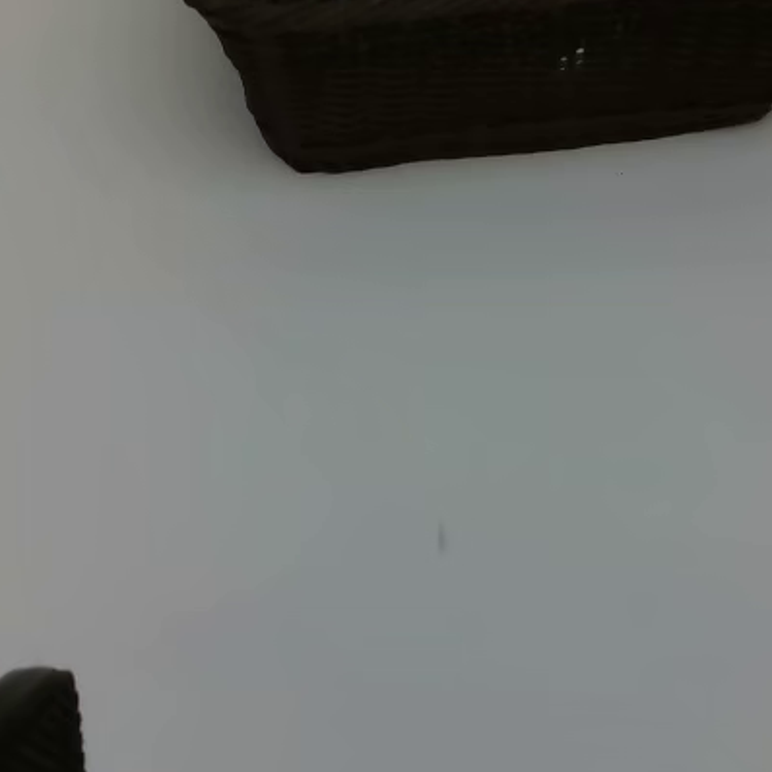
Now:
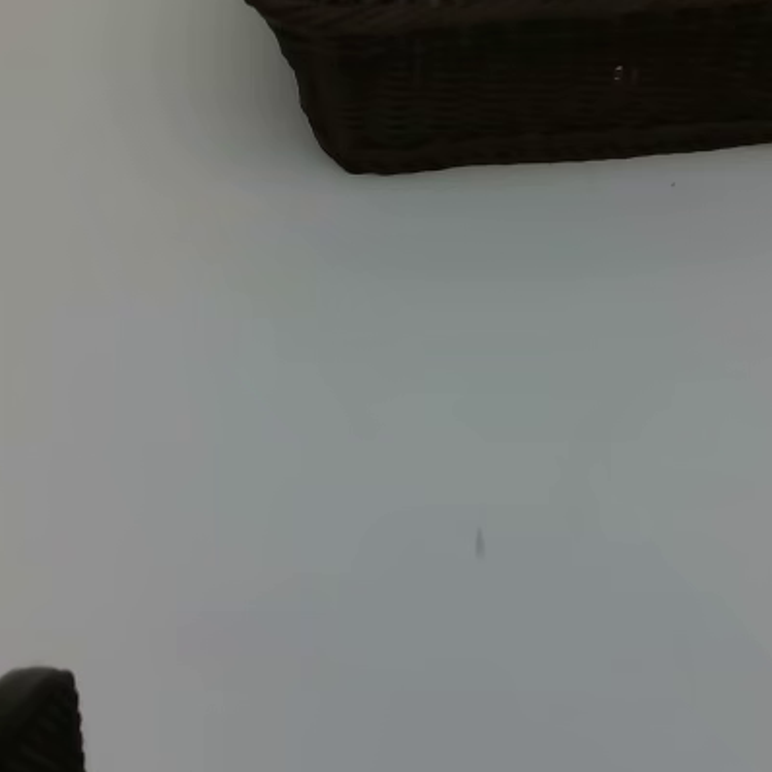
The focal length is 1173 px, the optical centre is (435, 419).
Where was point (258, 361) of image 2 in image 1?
[213, 365]
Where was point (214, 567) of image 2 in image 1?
[174, 573]
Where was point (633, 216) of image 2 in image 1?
[584, 206]
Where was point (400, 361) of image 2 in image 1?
[356, 360]
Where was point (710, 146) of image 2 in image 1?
[658, 134]
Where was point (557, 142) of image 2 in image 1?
[506, 135]
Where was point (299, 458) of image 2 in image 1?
[257, 461]
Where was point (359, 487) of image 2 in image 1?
[319, 488]
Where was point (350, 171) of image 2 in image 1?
[299, 170]
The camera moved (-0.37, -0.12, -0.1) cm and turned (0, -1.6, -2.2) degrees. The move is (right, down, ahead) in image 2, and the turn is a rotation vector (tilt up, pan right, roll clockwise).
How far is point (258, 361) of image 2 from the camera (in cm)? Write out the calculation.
Same point in image 1: (213, 365)
Lens distortion: small
With the camera's turn undone = (213, 365) rotated by (0, 1.6, 2.2) degrees = (249, 357)
Disparity in x = 249 - 258 = -9 px, too small to triangulate
Estimated depth ≈ 46.9 cm
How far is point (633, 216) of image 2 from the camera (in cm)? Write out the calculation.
Same point in image 1: (584, 206)
Lens distortion: small
With the camera's turn undone = (584, 206) rotated by (0, 1.6, 2.2) degrees = (626, 212)
Disparity in x = 626 - 633 = -7 px, too small to triangulate
Estimated depth ≈ 52.5 cm
